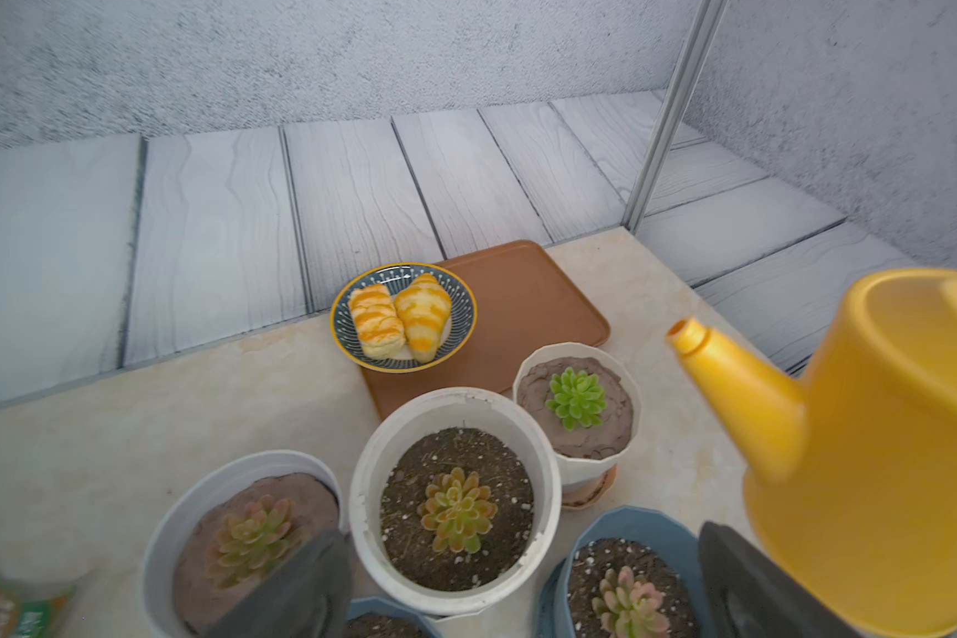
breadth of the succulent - 5.7 centimeters.
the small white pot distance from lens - 35.0 centimeters.
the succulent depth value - 30.4 centimeters.
